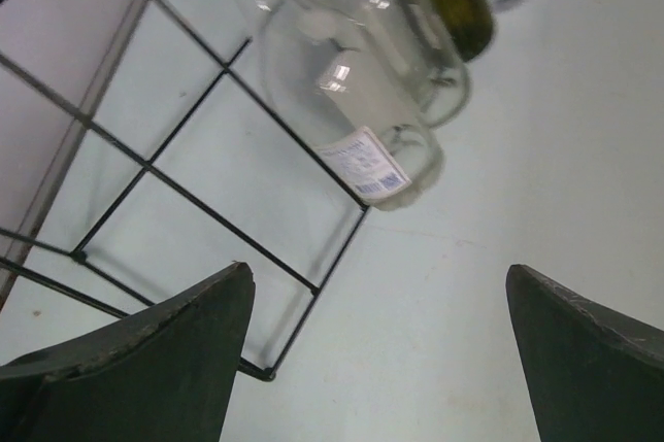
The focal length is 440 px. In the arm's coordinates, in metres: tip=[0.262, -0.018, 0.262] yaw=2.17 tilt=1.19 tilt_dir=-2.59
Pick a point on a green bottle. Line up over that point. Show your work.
Green bottle: at (462, 7)
Going straight down, the gripper lands at: (345, 326)
Offset right in the image ~ 0.097 m
Offset up in the image ~ 0.277 m
Image right, in the arm's axes = (cos(yaw), sin(yaw)) = (cos(2.17), sin(2.17)) = (-0.564, 0.826)
Image up, in the arm's axes = (-sin(yaw), cos(yaw)) = (-0.826, -0.564)
Move = offset right * image right + offset up * image up = 0.097 * (-0.564, 0.826) + 0.277 * (-0.826, -0.564) = (-0.284, -0.076) m
Target = tip + move = (0.262, -0.018) + (-0.284, -0.076) = (-0.022, -0.094) m
Distance to move = sqrt((-0.284)**2 + (-0.076)**2) = 0.294 m
Already lined up (within 0.02 m)? 0.294 >= 0.02, so no
